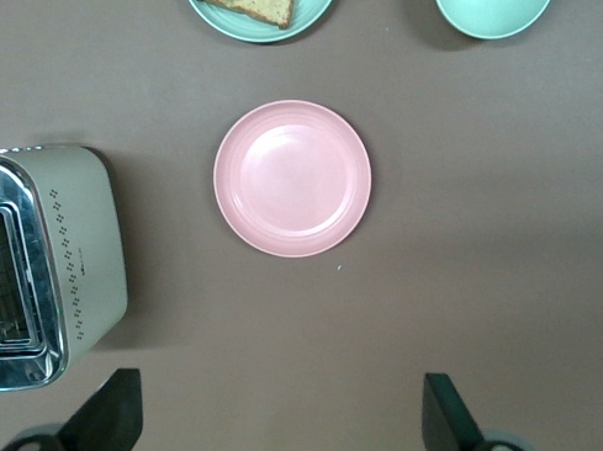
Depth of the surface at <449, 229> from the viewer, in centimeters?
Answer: 62.5 centimeters
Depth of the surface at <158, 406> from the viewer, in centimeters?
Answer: 70.4 centimeters
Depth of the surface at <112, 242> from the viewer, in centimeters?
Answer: 61.1 centimeters
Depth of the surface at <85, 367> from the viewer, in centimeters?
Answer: 69.8 centimeters
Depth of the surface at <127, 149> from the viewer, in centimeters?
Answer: 62.7 centimeters
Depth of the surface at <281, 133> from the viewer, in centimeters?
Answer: 61.0 centimeters
